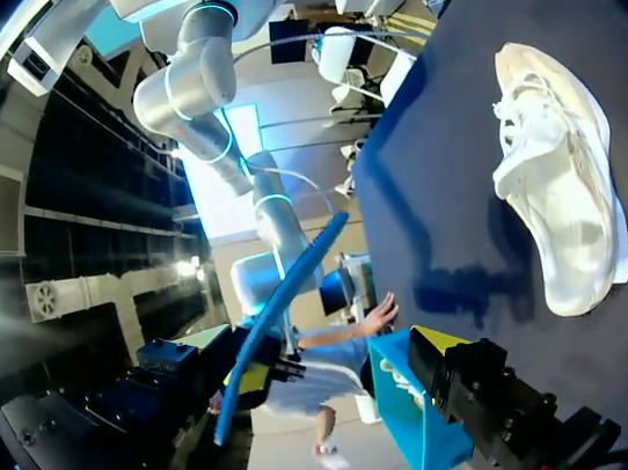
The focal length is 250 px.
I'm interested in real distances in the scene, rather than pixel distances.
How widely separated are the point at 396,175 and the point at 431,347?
0.615 meters

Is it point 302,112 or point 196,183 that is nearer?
point 196,183

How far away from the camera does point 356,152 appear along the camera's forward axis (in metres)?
1.735

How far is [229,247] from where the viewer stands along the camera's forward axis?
7.511 ft

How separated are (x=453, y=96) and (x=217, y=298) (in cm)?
582.0

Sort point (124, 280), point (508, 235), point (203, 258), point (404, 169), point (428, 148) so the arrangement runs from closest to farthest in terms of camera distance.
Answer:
point (508, 235) → point (428, 148) → point (404, 169) → point (124, 280) → point (203, 258)

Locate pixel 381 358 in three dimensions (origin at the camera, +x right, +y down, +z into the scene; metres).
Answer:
(0.202, 0.373, 0.654)

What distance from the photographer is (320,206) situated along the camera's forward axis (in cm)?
231.2

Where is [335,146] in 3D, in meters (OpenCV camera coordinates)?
(0.198, -0.838, 2.205)

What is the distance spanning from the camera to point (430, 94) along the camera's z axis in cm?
38.6

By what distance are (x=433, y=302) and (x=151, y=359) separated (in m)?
0.596

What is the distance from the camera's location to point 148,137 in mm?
3947

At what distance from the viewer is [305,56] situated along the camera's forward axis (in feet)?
6.962

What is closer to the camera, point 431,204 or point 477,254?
point 477,254

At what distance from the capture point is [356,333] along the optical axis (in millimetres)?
865

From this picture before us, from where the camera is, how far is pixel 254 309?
417mm

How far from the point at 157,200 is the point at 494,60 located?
5349mm

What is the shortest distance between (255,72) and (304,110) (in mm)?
737

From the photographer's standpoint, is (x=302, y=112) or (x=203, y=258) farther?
(x=203, y=258)

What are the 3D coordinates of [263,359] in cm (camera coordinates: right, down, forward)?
(-6.0, 14.7, 25.9)

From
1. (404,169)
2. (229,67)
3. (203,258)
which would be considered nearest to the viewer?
(229,67)

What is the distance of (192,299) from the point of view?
497.2cm

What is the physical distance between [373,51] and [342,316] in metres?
2.568
